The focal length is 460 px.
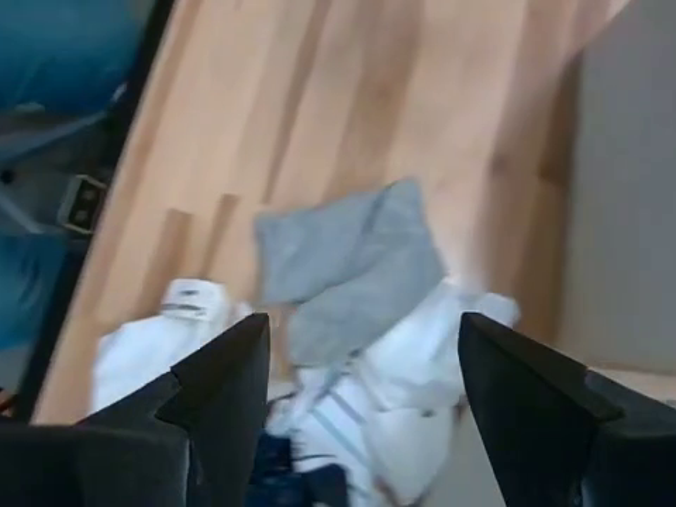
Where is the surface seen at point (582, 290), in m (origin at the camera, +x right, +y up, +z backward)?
(0.194, -0.030, -0.370)

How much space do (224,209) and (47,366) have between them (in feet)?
0.661

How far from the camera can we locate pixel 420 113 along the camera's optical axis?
41.7cm

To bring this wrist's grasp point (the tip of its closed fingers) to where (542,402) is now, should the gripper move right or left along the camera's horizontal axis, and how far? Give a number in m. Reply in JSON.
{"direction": "right", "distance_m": 0.027}

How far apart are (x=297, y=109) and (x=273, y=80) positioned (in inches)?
1.39

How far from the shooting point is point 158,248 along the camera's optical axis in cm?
39.1

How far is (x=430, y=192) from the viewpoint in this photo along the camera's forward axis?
16.07 inches

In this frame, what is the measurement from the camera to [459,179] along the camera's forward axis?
0.411 m

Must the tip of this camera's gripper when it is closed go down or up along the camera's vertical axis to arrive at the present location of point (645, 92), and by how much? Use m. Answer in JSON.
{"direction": "up", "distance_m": 0.132}

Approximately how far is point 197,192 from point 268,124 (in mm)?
88

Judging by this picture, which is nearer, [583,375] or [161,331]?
[583,375]

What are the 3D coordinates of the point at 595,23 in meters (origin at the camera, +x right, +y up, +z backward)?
(0.240, 0.215, -0.434)

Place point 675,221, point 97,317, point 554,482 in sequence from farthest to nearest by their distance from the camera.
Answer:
point 97,317
point 675,221
point 554,482

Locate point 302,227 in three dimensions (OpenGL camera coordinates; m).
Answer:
(-0.031, 0.022, -0.386)

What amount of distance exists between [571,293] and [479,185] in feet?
0.390

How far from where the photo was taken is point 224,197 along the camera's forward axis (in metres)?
0.400

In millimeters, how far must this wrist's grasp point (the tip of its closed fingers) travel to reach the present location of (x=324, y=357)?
251

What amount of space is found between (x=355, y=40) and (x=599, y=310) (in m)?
0.309

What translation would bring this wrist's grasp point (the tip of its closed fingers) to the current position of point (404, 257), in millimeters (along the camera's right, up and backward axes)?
(49, 16, -271)

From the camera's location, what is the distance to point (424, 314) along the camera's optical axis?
1.196ft

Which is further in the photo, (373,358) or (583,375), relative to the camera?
(373,358)

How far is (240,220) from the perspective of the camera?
0.398 meters

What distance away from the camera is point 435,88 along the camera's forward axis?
421 mm

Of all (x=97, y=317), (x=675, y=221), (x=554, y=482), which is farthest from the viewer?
(x=97, y=317)

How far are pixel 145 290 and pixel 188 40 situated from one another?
9.26 inches

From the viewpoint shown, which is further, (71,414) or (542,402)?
(71,414)

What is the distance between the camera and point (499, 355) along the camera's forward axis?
8.5 cm
